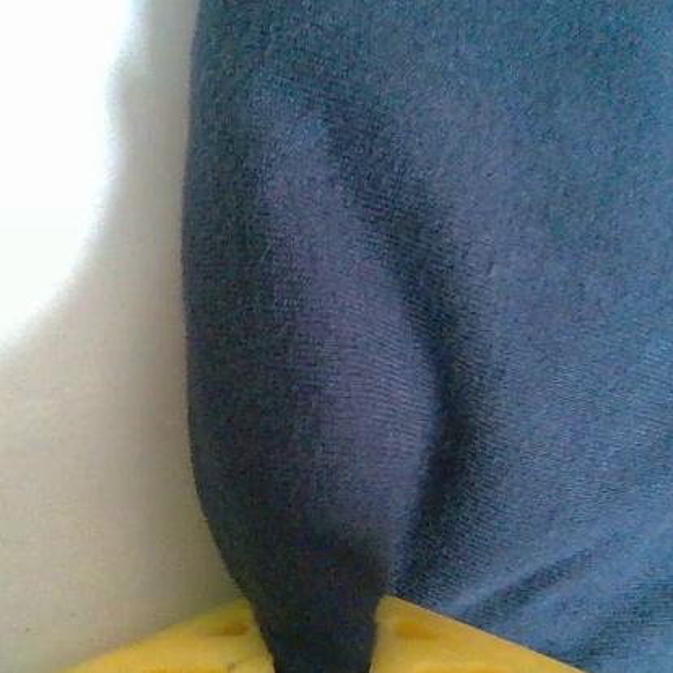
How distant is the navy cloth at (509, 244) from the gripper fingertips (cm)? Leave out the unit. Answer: 6.1
